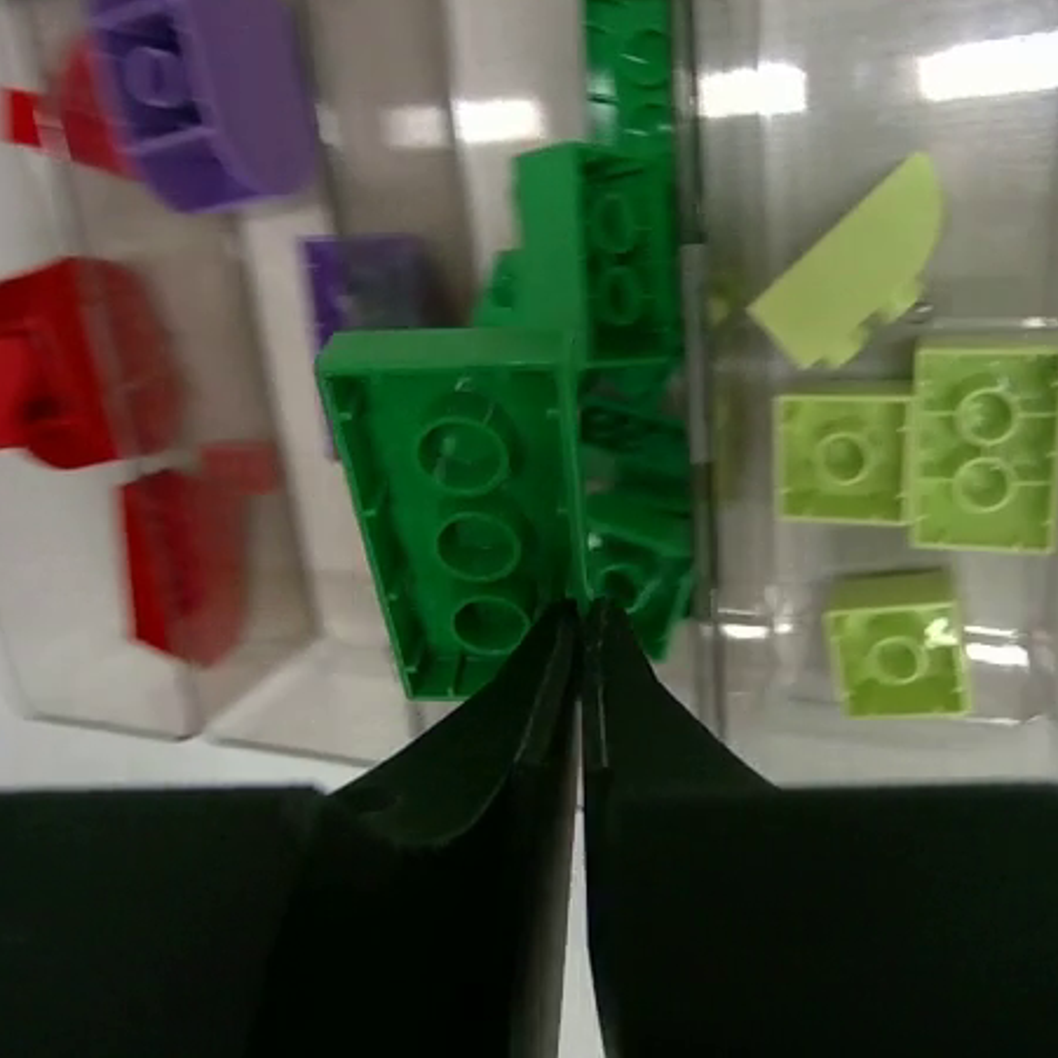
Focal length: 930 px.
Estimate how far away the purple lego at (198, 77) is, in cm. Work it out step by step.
Real span ≈ 5.0 cm
Edge pixels: (104, 102), (297, 53)
Apparent span = sqrt((297 - 104)^2 + (102 - 53)^2) = 199 px
Distance from the camera = focal length * real span / apparent span = 930 * 5.0 / 199 = 23.4 cm
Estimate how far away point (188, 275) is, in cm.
29.5
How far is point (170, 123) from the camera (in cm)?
23.3
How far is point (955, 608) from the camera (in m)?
0.22
